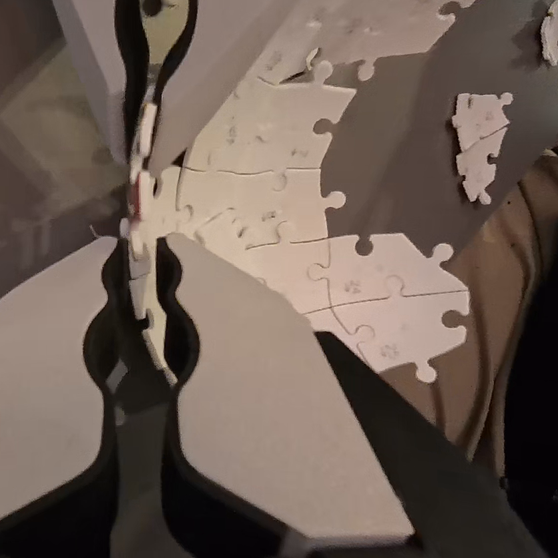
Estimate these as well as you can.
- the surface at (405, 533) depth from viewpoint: 0.07 m.
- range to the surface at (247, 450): 0.07 m.
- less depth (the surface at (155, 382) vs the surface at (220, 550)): The surface at (220, 550).
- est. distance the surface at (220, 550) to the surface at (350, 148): 0.17 m.
